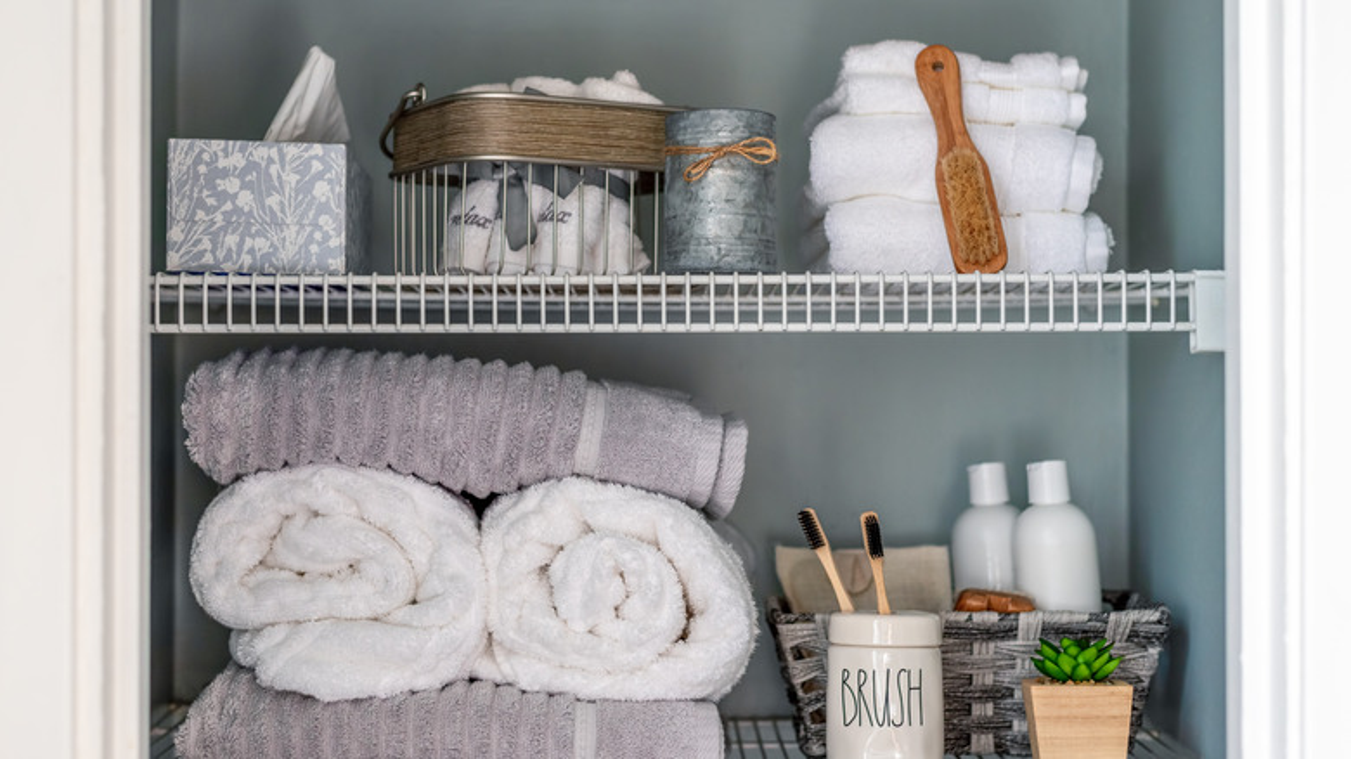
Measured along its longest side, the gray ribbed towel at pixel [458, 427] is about 34 cm.
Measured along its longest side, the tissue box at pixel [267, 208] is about 12 cm.
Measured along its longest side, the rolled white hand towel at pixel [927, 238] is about 19 cm.
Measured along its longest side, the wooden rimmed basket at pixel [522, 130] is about 17 cm.
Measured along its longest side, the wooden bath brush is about 14 cm.
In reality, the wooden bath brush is 3 cm wide.
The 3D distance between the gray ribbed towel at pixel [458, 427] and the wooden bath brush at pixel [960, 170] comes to 35 cm.
